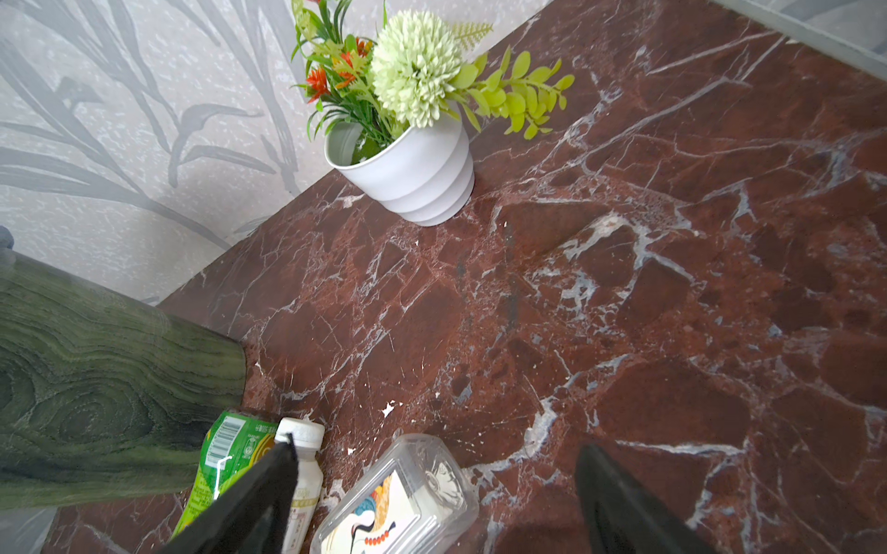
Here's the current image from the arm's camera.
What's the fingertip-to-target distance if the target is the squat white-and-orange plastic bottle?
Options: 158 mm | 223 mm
223 mm
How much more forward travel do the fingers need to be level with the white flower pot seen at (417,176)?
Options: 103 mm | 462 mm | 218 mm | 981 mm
218 mm
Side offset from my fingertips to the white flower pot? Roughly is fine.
left: 9 mm
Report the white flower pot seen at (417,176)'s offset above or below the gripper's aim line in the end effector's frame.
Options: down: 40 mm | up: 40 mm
up: 40 mm
